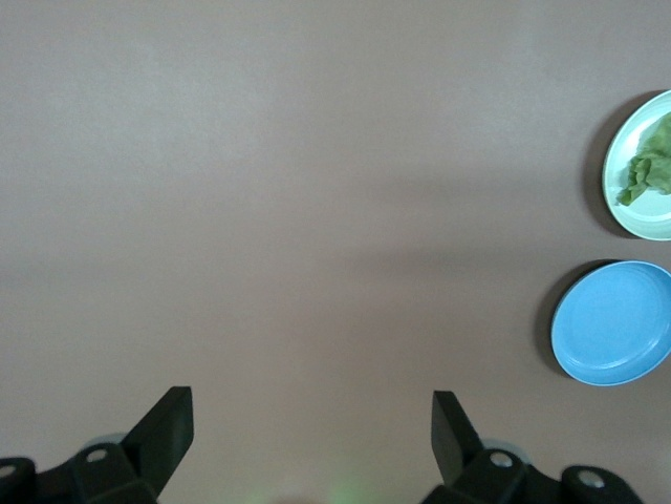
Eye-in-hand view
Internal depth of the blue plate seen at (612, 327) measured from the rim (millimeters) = 13
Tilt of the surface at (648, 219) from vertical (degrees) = 72
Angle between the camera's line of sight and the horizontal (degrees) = 75
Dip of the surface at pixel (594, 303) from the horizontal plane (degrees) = 1
